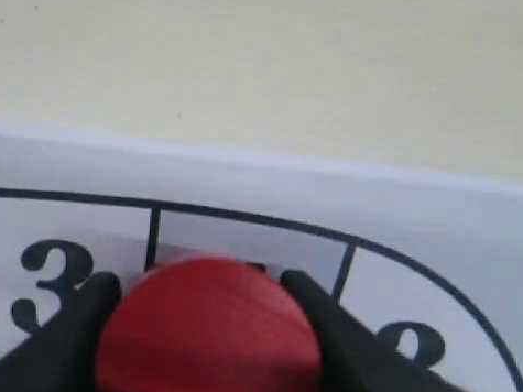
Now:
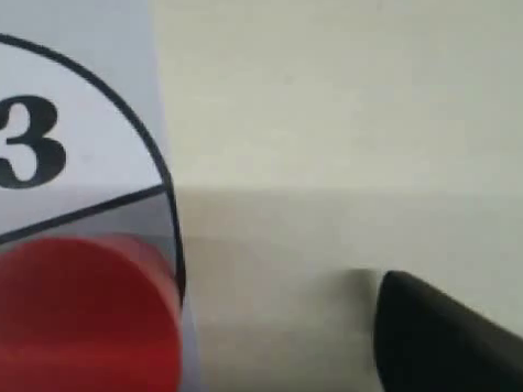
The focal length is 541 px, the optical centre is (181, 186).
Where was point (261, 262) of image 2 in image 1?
out of view
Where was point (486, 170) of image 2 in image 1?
out of view
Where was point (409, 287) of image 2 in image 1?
on the gripper
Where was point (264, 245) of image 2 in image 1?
out of view
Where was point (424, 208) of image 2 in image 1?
out of view
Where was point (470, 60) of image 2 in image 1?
out of view
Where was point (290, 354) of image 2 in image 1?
out of view
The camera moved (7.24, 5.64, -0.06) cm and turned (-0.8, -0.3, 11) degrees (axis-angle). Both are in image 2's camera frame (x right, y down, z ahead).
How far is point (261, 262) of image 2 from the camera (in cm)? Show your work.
In image 1: out of view, so can't triangulate
Depth ~ 13.0 cm
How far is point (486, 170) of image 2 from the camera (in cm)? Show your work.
In image 1: out of view, so can't triangulate
Depth ~ 13.3 cm
